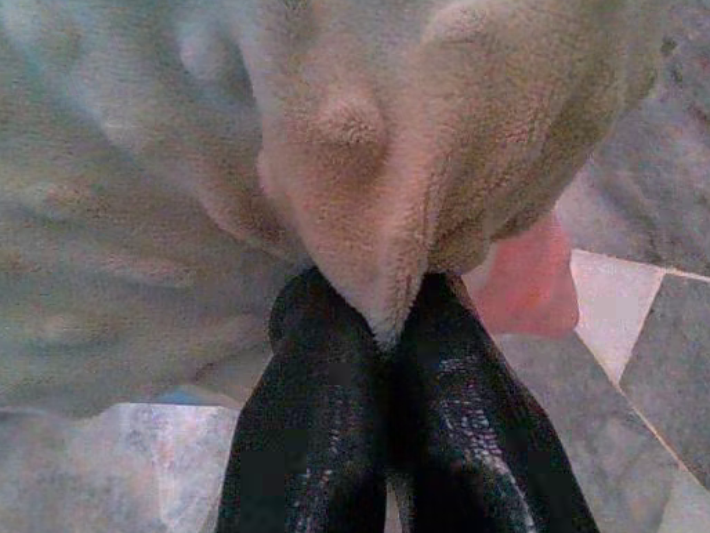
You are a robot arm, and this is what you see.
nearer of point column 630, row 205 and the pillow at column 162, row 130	The pillow at column 162, row 130
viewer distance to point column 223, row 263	3.9 in
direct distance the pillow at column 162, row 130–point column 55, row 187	0.9 in
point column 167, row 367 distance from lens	4.5 in
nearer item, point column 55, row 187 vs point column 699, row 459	Point column 55, row 187
